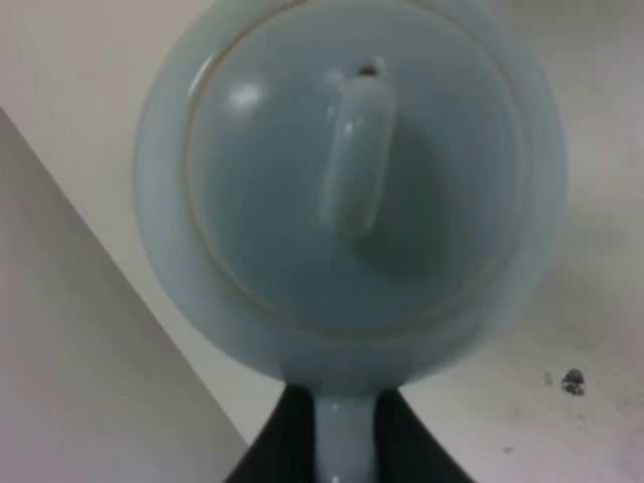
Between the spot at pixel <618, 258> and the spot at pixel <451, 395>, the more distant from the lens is the spot at pixel <451, 395>.
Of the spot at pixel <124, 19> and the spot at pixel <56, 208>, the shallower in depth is the spot at pixel <124, 19>.
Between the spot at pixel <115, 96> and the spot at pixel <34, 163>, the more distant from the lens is the spot at pixel <34, 163>.
